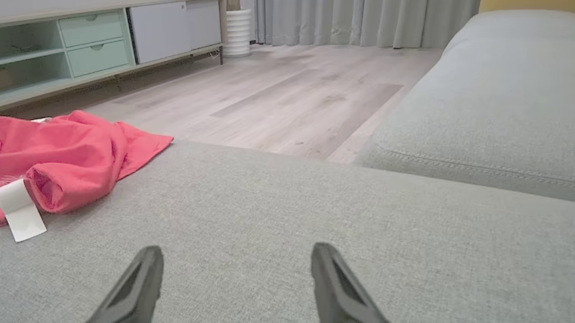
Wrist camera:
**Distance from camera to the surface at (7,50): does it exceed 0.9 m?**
Yes

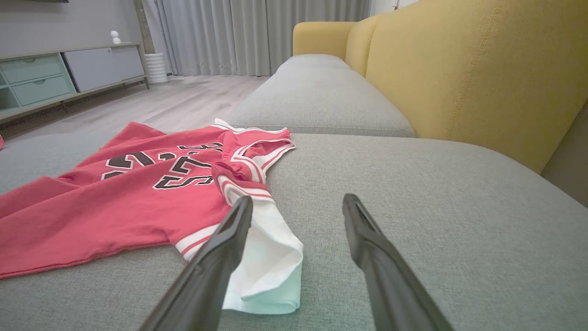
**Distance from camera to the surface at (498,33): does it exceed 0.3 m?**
Yes

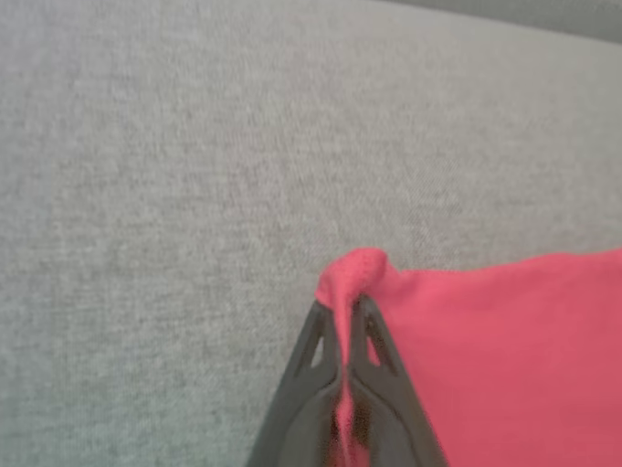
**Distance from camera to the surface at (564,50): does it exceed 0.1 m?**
Yes

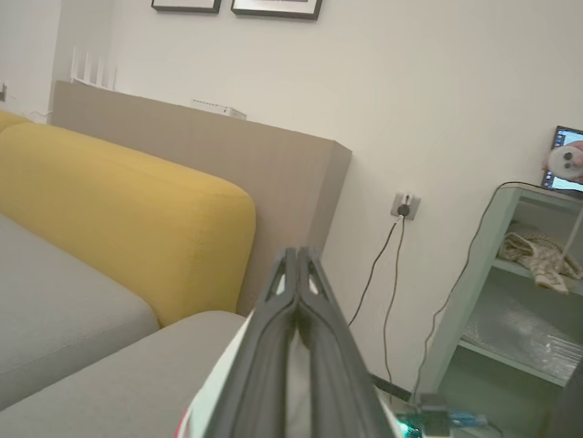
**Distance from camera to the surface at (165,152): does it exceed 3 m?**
No

